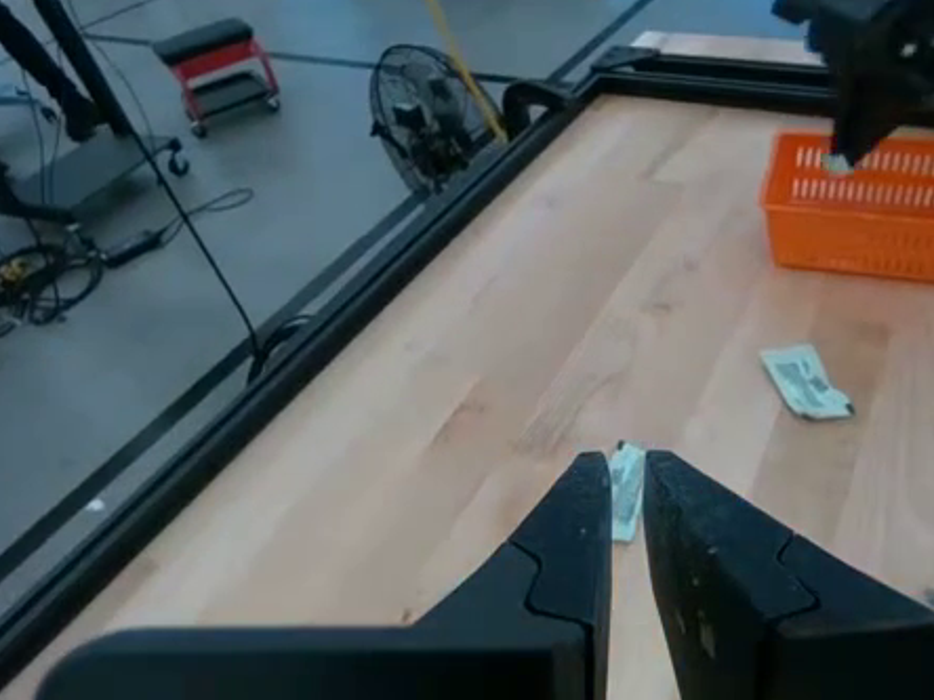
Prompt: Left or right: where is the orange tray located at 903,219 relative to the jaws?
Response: right

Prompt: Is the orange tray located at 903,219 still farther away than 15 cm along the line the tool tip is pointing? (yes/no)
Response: Yes

